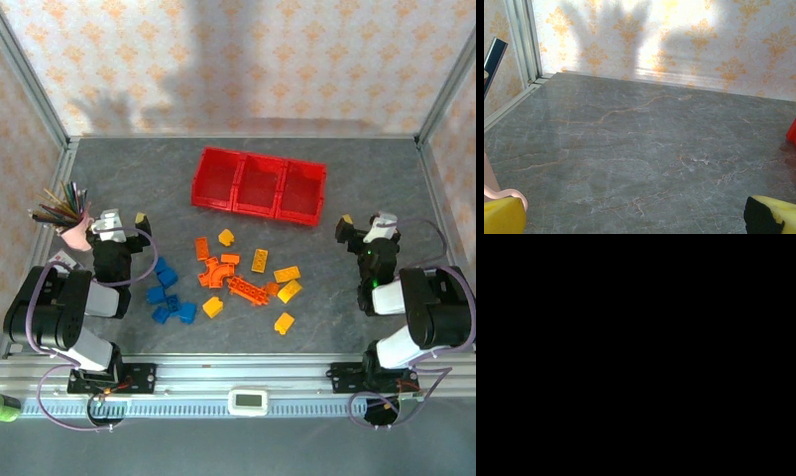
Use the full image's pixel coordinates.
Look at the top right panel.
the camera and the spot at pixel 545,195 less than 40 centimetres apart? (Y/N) Y
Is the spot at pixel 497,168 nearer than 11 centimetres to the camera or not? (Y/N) N
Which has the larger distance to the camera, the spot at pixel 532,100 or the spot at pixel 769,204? The spot at pixel 532,100
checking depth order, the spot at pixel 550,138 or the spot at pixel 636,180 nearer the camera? The spot at pixel 636,180
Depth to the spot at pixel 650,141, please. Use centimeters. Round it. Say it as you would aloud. Thirty-one centimetres
